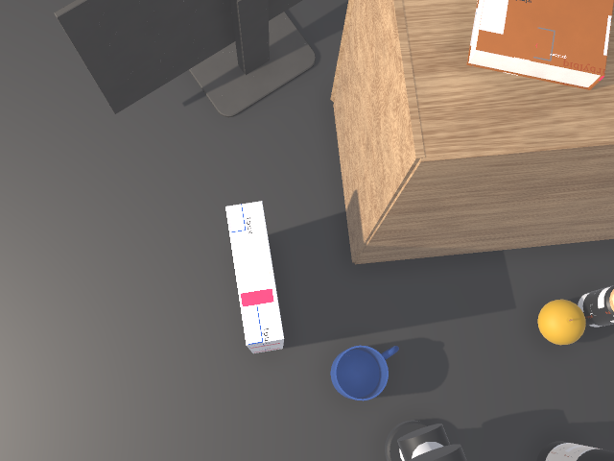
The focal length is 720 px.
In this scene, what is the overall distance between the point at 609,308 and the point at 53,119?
1040mm

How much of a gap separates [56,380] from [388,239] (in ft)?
2.06

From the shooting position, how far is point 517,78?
0.73 meters

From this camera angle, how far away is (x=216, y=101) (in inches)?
53.62

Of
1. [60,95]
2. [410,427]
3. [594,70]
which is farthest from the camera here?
[60,95]

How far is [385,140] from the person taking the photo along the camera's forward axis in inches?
34.15

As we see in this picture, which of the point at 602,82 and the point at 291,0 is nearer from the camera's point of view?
the point at 602,82

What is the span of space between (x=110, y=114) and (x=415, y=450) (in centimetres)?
81.1

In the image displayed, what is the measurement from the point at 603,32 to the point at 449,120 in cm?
17.1

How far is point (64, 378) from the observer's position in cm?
125.7

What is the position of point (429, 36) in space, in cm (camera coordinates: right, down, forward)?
(12.4, -19.7, 73.7)

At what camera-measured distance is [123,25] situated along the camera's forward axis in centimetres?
102.6

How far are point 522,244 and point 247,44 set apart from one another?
602 mm

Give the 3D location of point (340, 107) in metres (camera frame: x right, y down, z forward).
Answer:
(0.058, -0.217, 1.278)

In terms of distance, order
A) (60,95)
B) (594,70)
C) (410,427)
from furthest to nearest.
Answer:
1. (60,95)
2. (410,427)
3. (594,70)

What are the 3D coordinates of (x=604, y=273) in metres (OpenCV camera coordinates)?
(0.548, 0.079, 1.333)

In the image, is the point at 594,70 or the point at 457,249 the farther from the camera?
the point at 457,249

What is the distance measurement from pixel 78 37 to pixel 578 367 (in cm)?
99.3

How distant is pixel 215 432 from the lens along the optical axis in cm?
124.8

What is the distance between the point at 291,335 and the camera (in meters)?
1.29

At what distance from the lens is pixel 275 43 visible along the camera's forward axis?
4.564ft

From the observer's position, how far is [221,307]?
50.89 inches

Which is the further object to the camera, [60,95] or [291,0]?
[60,95]
